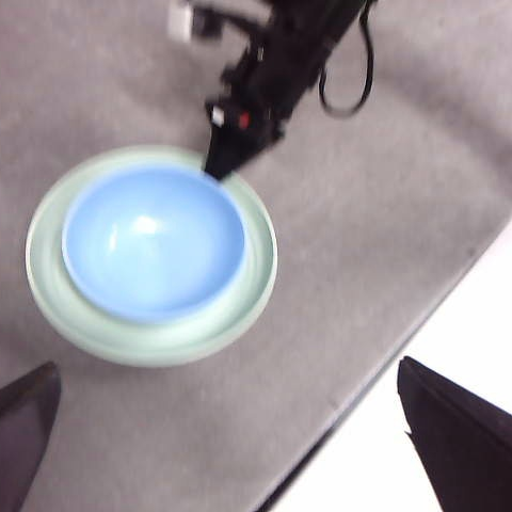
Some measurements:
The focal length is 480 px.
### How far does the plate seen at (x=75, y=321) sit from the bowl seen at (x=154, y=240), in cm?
Straight line: 9.9 centimeters.

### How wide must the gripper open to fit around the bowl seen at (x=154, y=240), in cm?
14.6 centimeters, roughly.

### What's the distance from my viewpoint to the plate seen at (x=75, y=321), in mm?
Roughly 371 millimeters from the viewpoint.

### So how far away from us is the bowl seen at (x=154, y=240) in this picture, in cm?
I'd estimate 42.6 centimeters.

